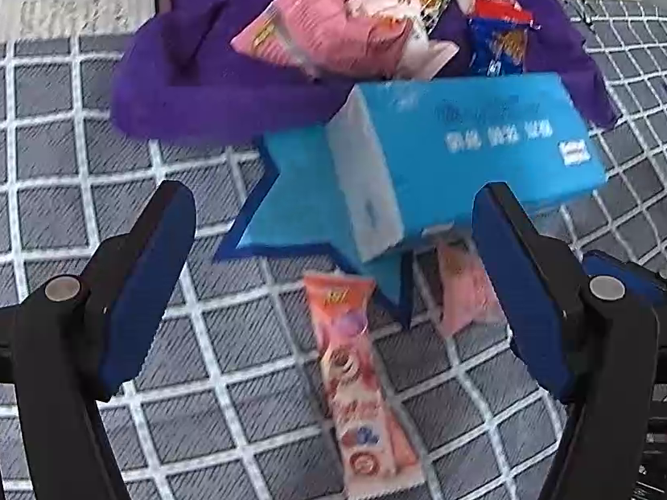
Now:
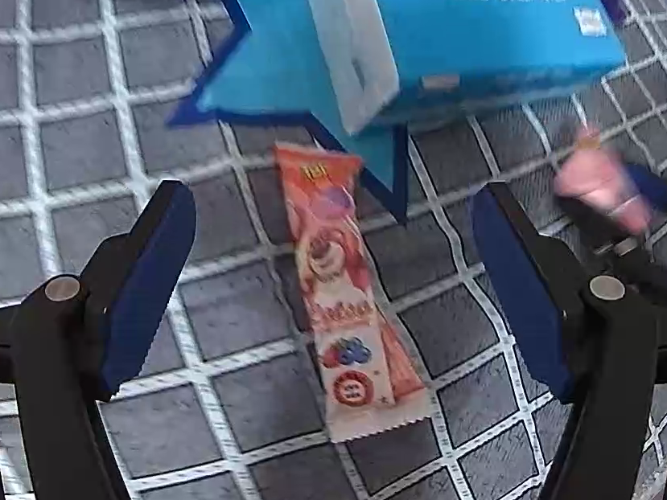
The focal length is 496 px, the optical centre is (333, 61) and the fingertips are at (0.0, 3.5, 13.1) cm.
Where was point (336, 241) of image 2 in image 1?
[353, 353]
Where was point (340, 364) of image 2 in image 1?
[355, 445]
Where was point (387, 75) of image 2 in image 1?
[393, 222]
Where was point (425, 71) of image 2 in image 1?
[424, 223]
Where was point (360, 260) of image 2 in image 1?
[371, 368]
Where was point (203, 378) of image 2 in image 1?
[249, 455]
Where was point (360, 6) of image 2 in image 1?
[371, 157]
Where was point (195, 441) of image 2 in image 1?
out of view
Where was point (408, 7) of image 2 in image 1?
[411, 166]
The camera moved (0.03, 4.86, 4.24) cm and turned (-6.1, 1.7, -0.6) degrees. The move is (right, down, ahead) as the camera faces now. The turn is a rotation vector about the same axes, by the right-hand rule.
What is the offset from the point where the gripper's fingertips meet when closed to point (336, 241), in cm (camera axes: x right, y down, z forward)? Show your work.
Same point in image 1: (353, 353)
Lens distortion: too large to triangulate
Estimated depth ~ 17.3 cm
Right of the camera ~ 0.1 cm
Down from the camera ~ 6.6 cm
From the fingertips = (right, down, depth) - fingertips = (0.1, 6.6, 17.3) - (0.0, 3.5, 13.1) = (0.1, 3.1, 4.2) cm
Is that point where the fingertips would close? no
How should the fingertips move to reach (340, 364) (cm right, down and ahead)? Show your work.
Same point in image 1: (355, 445)
Lens distortion: too large to triangulate
Estimated depth ~ 14.6 cm
Right of the camera ~ 0.2 cm
Down from the camera ~ 10.3 cm
From the fingertips = (right, down, depth) - fingertips = (0.2, 10.3, 14.6) - (0.0, 3.5, 13.1) = (0.2, 6.8, 1.5) cm
Is that point where the fingertips would close? no
